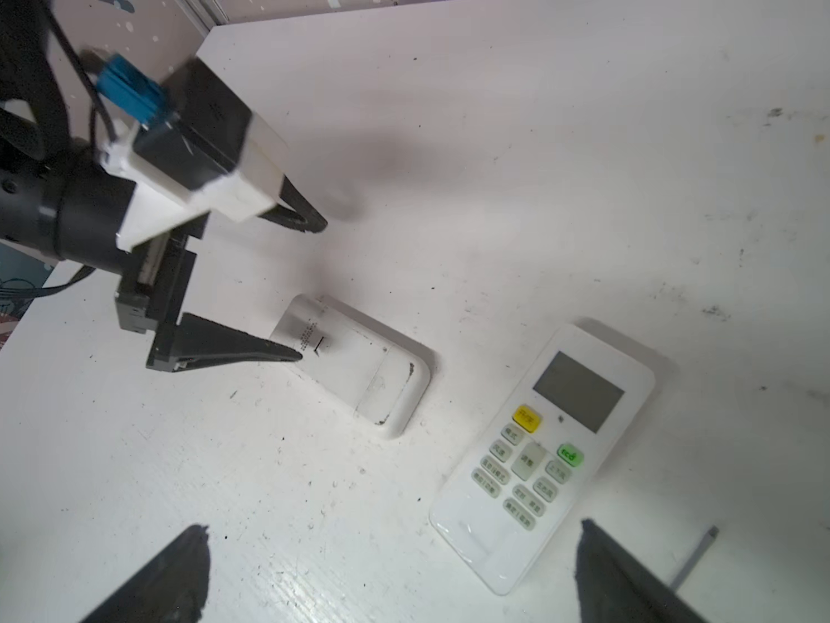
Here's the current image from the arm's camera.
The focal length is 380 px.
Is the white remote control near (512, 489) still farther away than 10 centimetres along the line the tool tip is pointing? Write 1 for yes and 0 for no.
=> 0
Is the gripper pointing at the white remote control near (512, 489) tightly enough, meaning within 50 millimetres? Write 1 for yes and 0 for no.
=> 0
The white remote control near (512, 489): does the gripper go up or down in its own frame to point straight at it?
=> down
